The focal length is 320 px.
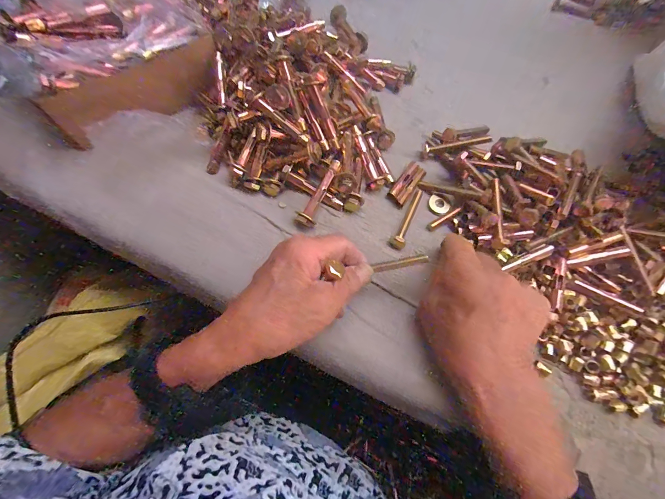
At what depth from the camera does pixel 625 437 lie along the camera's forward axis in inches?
9.17

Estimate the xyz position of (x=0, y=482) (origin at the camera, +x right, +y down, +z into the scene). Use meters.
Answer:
(-0.182, 0.127, 0.174)

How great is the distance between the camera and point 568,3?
1.326ft

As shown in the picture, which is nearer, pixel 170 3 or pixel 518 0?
pixel 170 3

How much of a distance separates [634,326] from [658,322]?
19 mm

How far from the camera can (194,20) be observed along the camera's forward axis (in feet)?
0.917

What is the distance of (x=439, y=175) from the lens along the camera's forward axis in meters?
0.318

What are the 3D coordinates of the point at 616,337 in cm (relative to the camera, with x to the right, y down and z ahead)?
(22.0, 6.8, 24.6)

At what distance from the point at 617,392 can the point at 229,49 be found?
42.9 centimetres

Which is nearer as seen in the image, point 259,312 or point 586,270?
point 259,312

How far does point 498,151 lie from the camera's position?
30.2 cm

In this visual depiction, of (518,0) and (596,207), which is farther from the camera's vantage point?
(518,0)

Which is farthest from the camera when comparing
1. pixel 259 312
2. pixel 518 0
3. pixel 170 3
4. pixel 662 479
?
pixel 518 0

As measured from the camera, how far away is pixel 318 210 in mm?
282

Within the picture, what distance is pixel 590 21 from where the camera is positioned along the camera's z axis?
1.300ft

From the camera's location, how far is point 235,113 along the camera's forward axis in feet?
0.911

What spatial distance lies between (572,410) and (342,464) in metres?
0.200

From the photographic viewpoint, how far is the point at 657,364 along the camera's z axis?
24.2 cm

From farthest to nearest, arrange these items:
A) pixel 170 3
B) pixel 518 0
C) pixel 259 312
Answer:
pixel 518 0
pixel 170 3
pixel 259 312

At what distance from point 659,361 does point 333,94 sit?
1.163 ft

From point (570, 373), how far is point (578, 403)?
21mm

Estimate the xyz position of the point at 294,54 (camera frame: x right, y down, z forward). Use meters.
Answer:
(-0.039, -0.197, 0.321)

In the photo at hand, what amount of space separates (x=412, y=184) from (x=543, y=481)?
0.824ft
